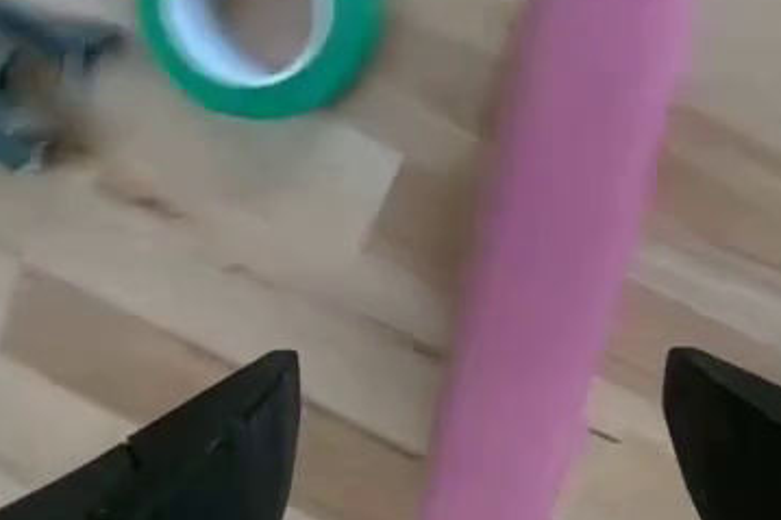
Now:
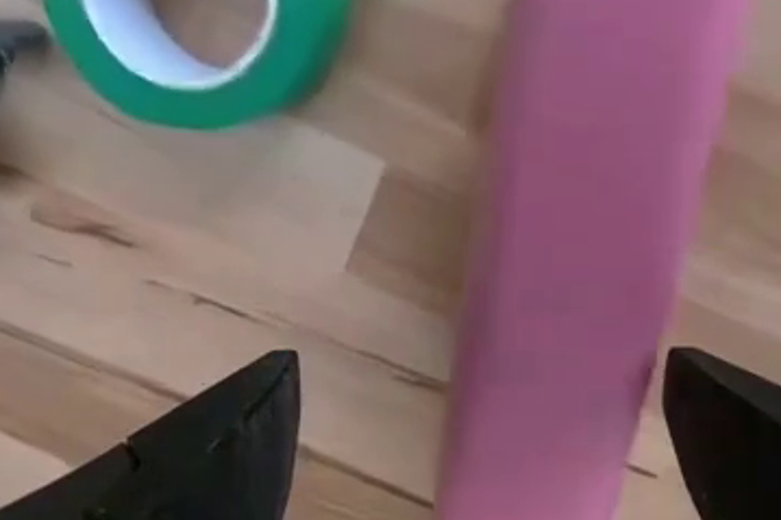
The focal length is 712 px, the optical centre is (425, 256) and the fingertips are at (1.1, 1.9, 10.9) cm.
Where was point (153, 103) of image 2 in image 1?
[216, 96]
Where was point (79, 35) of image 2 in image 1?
[161, 36]
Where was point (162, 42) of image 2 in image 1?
[228, 46]
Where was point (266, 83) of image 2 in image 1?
[310, 86]
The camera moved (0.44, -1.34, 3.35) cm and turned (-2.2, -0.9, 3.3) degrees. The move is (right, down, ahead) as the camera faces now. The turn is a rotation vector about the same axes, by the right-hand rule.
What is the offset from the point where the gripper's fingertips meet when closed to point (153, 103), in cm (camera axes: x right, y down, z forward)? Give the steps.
Match in image 1: (216, 96)
Lens distortion: small
With the camera's turn undone = (216, 96) rotated by (2.2, 0.9, -3.3) degrees = (217, 80)
Disparity in x = 217 - 153 = 64 px
Pixels from centre = 217 - 425 = -208 px
Depth = (focal length * move right - pixels from centre * move ahead) / disparity = (712 * 0.44 - (-208) * 3.35) / 64 = (313.28 - (-696.8)) / 64 = 1010.08 / 64 = 15.8 cm
Right of the camera = (x - centre x) * depth / focal length = (153 - 425) * 15.8 / 712 = -6.0 cm
Down from the camera = (y - centre y) * depth / focal length = (103 - 256) * 15.8 / 712 = -3.4 cm
From the fingertips = (right, down, depth) - fingertips = (-6.0, -3.4, 15.8) - (1.1, 1.9, 10.9) = (-7.1, -5.3, 4.9) cm
Between the fingers? no
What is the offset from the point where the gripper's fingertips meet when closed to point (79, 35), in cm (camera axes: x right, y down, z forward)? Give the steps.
Match in image 1: (161, 36)
Lens distortion: small
With the camera's turn undone = (161, 36) rotated by (2.2, 0.9, -3.3) degrees = (157, 23)
Disparity in x = 157 - 79 = 78 px
Pixels from centre = 157 - 425 = -268 px
Depth = (focal length * move right - pixels from centre * move ahead) / disparity = (712 * 0.44 - (-268) * 3.35) / 78 = (313.28 - (-897.8)) / 78 = 1211.08 / 78 = 15.5 cm
Right of the camera = (x - centre x) * depth / focal length = (79 - 425) * 15.5 / 712 = -7.5 cm
Down from the camera = (y - centre y) * depth / focal length = (35 - 256) * 15.5 / 712 = -4.8 cm
From the fingertips = (right, down, depth) - fingertips = (-7.5, -4.8, 15.5) - (1.1, 1.9, 10.9) = (-8.6, -6.7, 4.6) cm
Between the fingers? no
